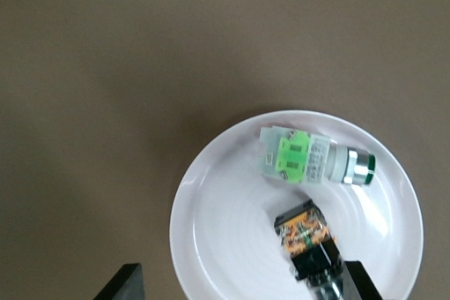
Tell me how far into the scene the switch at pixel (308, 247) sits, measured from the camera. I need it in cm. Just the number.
24
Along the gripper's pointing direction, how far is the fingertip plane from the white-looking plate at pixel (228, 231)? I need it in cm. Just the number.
10
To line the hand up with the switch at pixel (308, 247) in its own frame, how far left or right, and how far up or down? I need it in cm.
right by 4, down by 2
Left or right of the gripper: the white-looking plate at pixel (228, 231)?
left
